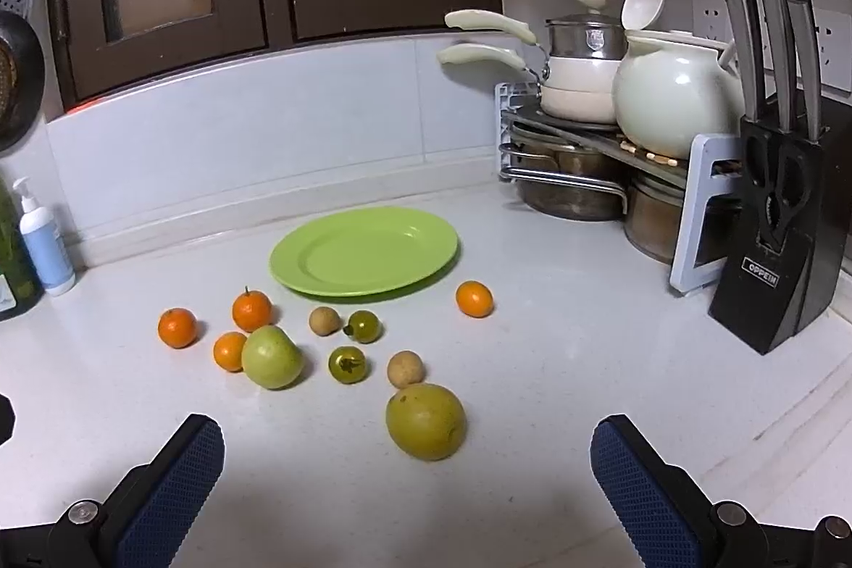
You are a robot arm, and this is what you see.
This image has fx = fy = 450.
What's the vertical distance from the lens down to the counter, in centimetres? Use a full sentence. The camera is 24.1 centimeters above the counter.
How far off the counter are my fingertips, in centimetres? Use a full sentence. To bring its tips level with the counter, the hand must descend 14.4 centimeters.
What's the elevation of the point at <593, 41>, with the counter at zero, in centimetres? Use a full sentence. Measured up from the counter, the point at <593, 41> is at 24.4 centimeters.
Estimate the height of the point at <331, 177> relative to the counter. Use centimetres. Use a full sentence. Measured up from the counter, the point at <331, 177> is at 5.0 centimeters.
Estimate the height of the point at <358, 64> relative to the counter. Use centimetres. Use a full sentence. Measured up from the counter, the point at <358, 64> is at 21.7 centimeters.
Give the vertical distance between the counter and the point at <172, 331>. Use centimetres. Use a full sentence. Relative to the counter, the height of the point at <172, 331> is 2.3 centimeters.
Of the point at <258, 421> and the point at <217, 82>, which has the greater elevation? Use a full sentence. The one that's higher is the point at <217, 82>.
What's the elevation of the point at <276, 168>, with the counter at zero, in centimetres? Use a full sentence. Relative to the counter, the height of the point at <276, 168> is 8.0 centimeters.
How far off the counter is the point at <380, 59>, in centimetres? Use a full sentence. Relative to the counter, the height of the point at <380, 59> is 22.0 centimeters.
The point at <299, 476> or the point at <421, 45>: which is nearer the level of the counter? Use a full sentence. Of the point at <299, 476> and the point at <421, 45>, the point at <299, 476> is lower.
